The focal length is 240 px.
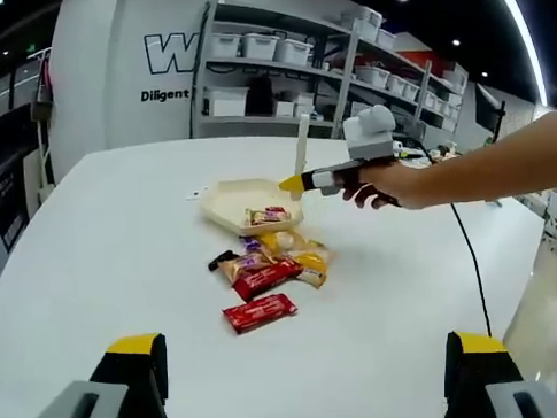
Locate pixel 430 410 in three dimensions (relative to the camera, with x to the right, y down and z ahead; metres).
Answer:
(0.159, 0.217, 0.154)

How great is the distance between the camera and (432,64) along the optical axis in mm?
3288

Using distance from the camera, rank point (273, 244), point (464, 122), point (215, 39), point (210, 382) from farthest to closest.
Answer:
point (464, 122) → point (215, 39) → point (273, 244) → point (210, 382)

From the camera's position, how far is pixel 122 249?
34.9 centimetres

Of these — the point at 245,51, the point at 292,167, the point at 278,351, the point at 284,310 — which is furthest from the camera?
the point at 245,51

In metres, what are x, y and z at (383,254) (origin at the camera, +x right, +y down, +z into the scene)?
(0.192, 0.082, 0.412)

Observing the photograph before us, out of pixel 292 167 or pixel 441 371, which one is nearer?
pixel 441 371

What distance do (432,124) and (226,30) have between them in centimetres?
374.0

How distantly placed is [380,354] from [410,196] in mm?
207

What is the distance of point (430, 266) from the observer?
0.39m

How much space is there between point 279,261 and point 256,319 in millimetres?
113

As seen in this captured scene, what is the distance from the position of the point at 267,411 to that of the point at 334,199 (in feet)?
1.66

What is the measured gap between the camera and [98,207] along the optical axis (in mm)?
460

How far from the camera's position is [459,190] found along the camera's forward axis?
24.0cm

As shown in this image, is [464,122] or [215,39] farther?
[464,122]

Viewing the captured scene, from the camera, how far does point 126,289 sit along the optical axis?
0.28m

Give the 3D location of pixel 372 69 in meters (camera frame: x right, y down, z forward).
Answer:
(1.088, -1.747, 2.465)

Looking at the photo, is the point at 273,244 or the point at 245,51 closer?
the point at 273,244

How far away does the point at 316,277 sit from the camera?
331mm

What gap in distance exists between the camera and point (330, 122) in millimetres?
2514

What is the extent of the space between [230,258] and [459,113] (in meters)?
5.35

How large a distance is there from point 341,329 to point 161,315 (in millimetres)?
226

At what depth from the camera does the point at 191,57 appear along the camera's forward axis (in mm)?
2109
